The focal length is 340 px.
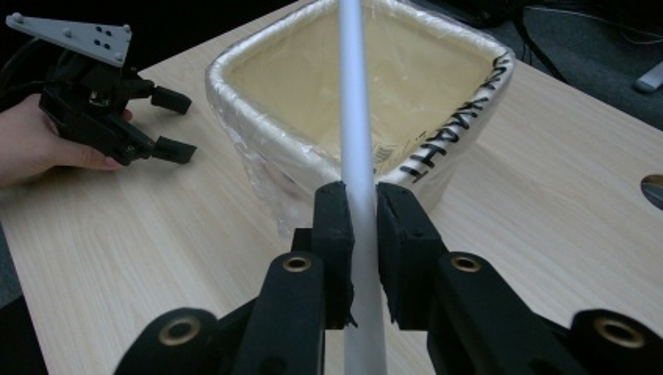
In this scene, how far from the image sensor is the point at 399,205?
9.0cm

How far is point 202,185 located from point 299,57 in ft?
0.541

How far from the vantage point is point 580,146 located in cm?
36.8

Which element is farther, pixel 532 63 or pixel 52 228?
pixel 532 63

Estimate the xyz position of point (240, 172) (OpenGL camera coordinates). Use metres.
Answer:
(-0.096, 0.015, -0.359)

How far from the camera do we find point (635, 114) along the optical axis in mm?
1227

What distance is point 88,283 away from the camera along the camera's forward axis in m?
0.294

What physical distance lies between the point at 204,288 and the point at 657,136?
0.498 metres

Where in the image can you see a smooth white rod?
[354,117]

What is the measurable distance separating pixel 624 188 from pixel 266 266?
1.176ft

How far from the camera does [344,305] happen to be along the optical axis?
3.11 inches

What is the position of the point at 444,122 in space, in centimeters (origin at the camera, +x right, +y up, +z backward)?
(6.4, 3.6, -19.2)

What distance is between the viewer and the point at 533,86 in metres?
0.426

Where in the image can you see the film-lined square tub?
(460, 124)

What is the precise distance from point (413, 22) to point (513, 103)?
0.717ft

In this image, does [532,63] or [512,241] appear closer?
[512,241]

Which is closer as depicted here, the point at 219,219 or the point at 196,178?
the point at 219,219

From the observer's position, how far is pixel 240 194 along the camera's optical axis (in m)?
0.343

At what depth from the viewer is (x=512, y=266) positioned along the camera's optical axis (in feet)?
0.961
